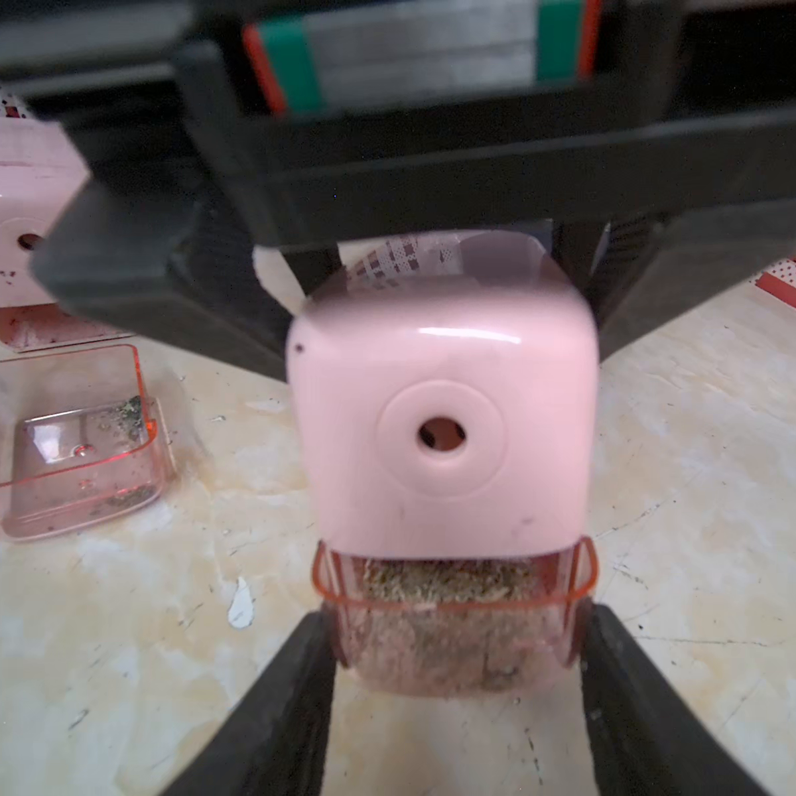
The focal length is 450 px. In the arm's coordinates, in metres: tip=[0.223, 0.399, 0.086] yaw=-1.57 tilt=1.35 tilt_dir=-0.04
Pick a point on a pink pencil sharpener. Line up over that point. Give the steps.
Pink pencil sharpener: pixel (445, 343)
Spot straight below the gripper: (406, 750)
Error right in the picture ≈ -0.015 m, after correcting for the viewing angle (in raw pixels, the point is right of the landing spot)
Error up in the picture ≈ 0.015 m
Picture right, in the arm's axes = (cos(yaw), sin(yaw)) = (cos(-1.57), sin(-1.57)) = (0.001, -1.000)
Picture up, in the arm's axes = (-sin(yaw), cos(yaw)) = (1.000, 0.001)
Move = error right × picture right + error up × picture up = -0.015 × (0.001, -1.000) + 0.015 × (1.000, 0.001) = (0.015, 0.015) m
New position = tip + move = (0.223, 0.399) + (0.015, 0.015) = (0.238, 0.414) m
Distance to move = √(0.015² + 0.015²) = 0.021 m
Lined up already (within 0.02 m)? 0.021 ≥ 0.02, so no
